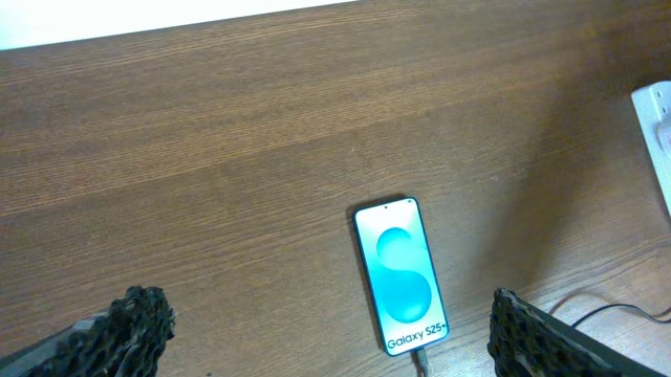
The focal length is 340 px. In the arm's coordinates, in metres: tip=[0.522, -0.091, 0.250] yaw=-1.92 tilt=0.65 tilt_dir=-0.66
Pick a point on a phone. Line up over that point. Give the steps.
Phone: pixel (388, 223)
Spot straight below the gripper: (275, 261)
Gap right in the picture ~ 0.118 m
Gap up in the picture ~ 0.041 m
Picture right, in the arm's axes = (cos(yaw), sin(yaw)) = (cos(-1.92), sin(-1.92)) = (-0.342, -0.940)
Picture up, in the arm's axes = (-sin(yaw), cos(yaw)) = (0.940, -0.342)
Move = gap right * picture right + gap up * picture up = 0.118 * (-0.342, -0.940) + 0.041 * (0.940, -0.342) = (-0.002, -0.125) m
Target = tip + move = (0.522, -0.091) + (-0.002, -0.125) = (0.520, -0.216) m
Distance to move = sqrt((-0.002)**2 + (-0.125)**2) = 0.125 m
Lined up before the move (within 0.02 m)? 0.125 >= 0.02, so no
